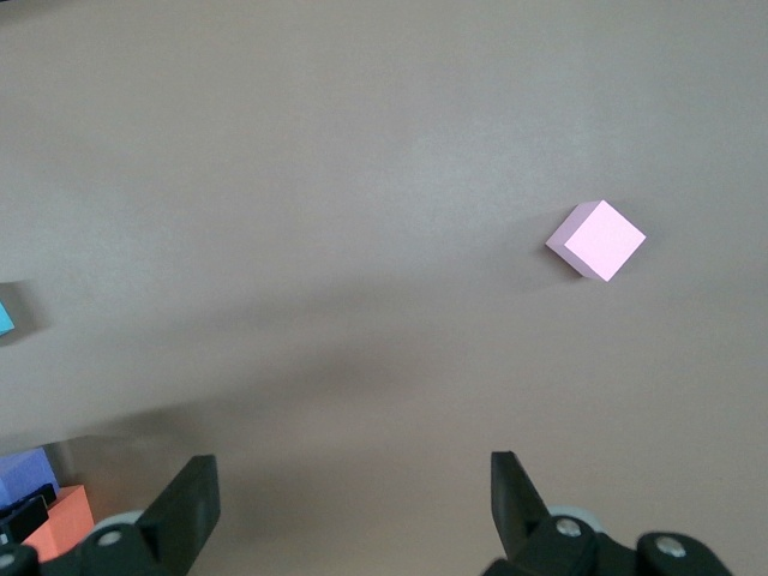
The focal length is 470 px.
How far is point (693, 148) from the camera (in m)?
0.51
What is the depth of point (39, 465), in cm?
53.2
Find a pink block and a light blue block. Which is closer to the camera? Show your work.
Pink block: at (595, 239), depth ≈ 46.7 cm
Light blue block: at (6, 324), depth ≈ 55.6 cm
Depths: 46.7 < 55.6
Answer: pink block
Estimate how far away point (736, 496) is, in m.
0.56
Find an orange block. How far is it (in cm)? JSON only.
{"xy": [70, 519], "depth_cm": 55.0}
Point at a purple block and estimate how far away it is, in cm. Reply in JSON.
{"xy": [25, 471], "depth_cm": 51.7}
